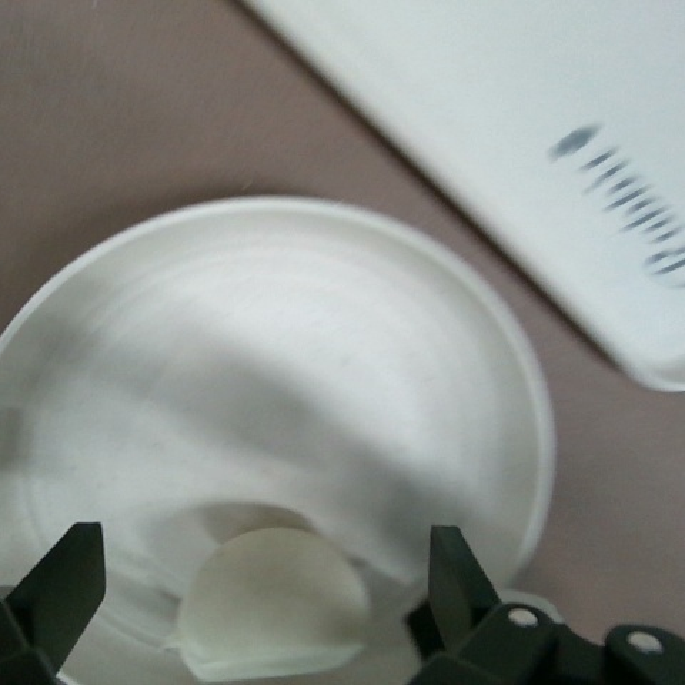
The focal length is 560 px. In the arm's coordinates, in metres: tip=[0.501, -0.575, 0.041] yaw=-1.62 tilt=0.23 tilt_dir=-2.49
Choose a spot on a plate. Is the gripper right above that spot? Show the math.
Plate: at (250, 363)
Going straight down, the gripper lands at: (256, 492)
Error right in the picture ≈ 0.000 m
Error up in the picture ≈ 0.049 m
Picture right, in the arm's axes = (cos(yaw), sin(yaw)) = (cos(-1.62), sin(-1.62)) = (-0.049, -0.999)
Picture up, in the arm's axes = (-sin(yaw), cos(yaw)) = (0.999, -0.049)
Move = error right × picture right + error up × picture up = 0.000 × (-0.049, -0.999) + 0.049 × (0.999, -0.049) = (0.049, -0.002) m
New position = tip + move = (0.501, -0.575) + (0.049, -0.002) = (0.550, -0.577) m
Length of the move = √(0.049² + (-0.002)²) = 0.049 m
Lined up (within 0.02 m)? 0.049 ≥ 0.02, so no
